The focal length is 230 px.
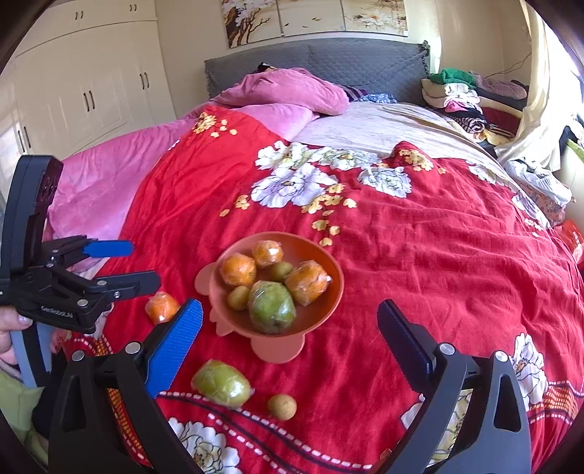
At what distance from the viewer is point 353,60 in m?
1.390

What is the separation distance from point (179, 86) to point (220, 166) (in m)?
2.597

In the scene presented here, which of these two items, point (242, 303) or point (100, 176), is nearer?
point (242, 303)

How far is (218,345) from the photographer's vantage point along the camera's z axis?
7.91 inches

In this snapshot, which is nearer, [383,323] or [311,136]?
[383,323]

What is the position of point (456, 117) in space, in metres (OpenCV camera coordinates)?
(1.124, -0.826, 1.017)

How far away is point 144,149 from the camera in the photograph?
1.326 ft

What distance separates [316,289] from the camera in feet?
0.701

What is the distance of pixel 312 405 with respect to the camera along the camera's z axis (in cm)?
14.6

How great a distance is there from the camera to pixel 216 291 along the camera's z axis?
0.800ft

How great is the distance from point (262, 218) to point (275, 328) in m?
0.185

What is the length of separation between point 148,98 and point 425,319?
9.806ft

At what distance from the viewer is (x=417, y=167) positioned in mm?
377

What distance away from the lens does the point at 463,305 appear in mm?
184

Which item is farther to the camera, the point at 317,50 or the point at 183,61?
the point at 183,61

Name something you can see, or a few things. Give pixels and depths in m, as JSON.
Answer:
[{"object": "salmon-pink bowl", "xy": [330, 257], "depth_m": 0.244}, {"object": "small brown fruit", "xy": [282, 407], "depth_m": 0.140}, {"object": "wrapped green fruit", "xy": [222, 383], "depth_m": 0.148}]

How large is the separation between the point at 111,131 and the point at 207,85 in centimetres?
116.9

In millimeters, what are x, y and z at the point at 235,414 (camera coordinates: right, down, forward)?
(-47, 152, 148)
